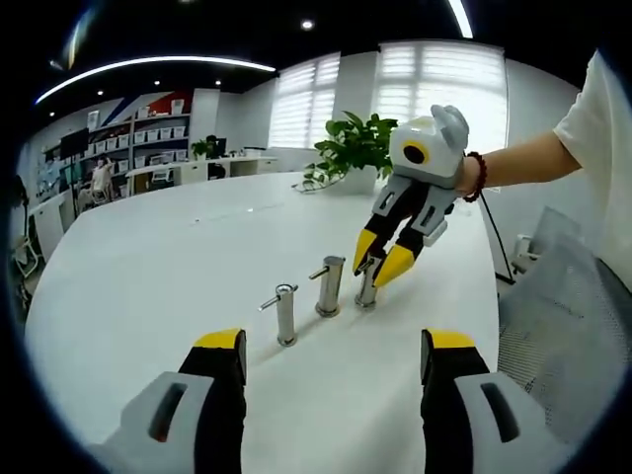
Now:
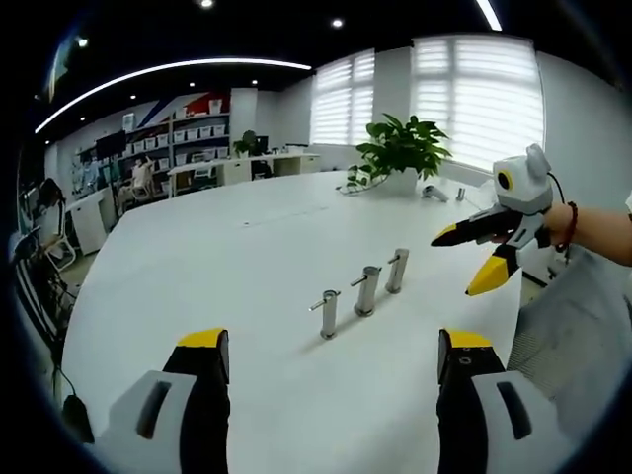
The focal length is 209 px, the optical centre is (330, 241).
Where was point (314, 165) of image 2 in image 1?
[271, 168]
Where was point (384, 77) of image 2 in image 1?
[347, 81]
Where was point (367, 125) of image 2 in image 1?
[327, 124]
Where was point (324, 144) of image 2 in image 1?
[282, 148]
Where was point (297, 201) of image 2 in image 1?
[252, 199]
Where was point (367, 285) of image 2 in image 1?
[330, 279]
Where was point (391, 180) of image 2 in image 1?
[349, 178]
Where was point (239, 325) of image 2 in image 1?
[184, 331]
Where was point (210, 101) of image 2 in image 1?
[173, 101]
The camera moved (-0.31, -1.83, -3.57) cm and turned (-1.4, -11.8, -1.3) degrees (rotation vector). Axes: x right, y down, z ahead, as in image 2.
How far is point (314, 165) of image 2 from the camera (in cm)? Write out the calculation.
Same point in image 1: (271, 168)
Lens distortion: small
Without the rotation = (271, 168) rotated by (1.4, 11.8, 1.3) degrees = (317, 164)
Disparity in x = 317 - 314 = 3 px, too small to triangulate
Depth: about 338.1 cm
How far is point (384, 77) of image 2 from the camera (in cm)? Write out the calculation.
Same point in image 1: (347, 81)
Lens distortion: too large to triangulate
Depth: about 230.2 cm
